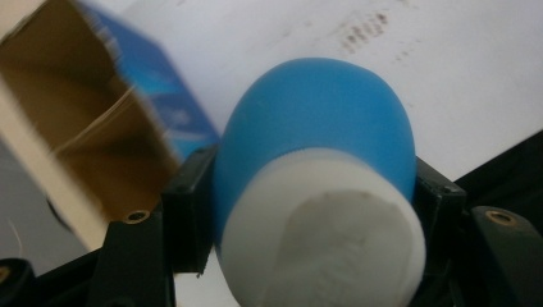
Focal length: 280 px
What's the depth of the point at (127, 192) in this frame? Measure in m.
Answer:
In this image, the depth of the point at (127, 192) is roughly 0.312 m.
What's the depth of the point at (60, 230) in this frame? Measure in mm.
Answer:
The range from the camera to the point at (60, 230) is 1177 mm.
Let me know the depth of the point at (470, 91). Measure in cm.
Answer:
From where the picture was taken, the point at (470, 91) is about 36.3 cm away.
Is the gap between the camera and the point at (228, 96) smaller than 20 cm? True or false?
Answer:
false
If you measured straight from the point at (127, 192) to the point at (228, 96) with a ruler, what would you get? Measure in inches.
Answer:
Measured point to point, the point at (127, 192) and the point at (228, 96) are 7.0 in apart.
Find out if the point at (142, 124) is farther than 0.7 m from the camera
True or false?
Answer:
false
